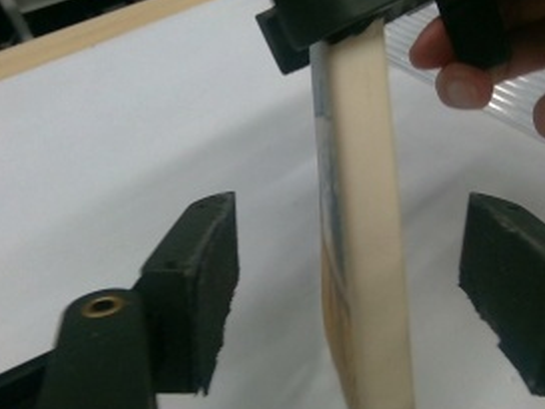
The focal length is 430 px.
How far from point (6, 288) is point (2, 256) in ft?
0.072

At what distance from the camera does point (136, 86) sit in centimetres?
32.5

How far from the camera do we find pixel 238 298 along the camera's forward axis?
203mm

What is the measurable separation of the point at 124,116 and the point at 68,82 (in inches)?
2.76

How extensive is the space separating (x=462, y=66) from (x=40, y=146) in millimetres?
257

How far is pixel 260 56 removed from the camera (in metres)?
0.338

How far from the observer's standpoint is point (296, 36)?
0.082 m

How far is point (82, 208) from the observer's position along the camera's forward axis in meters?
0.251

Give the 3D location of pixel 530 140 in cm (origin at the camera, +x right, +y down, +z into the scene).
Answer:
(15.7, -3.9, 24.9)

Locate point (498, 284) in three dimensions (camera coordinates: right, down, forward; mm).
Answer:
(45, 16, 83)

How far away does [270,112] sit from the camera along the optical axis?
291 mm

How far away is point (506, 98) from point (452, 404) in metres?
0.206

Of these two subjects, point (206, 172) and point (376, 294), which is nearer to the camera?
point (376, 294)

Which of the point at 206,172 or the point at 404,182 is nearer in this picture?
the point at 404,182

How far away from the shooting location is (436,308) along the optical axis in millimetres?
189

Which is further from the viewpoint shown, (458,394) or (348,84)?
(458,394)

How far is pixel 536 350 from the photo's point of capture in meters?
0.071

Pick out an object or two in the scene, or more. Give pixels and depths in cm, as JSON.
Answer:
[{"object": "case", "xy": [364, 258], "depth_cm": 9.3}]
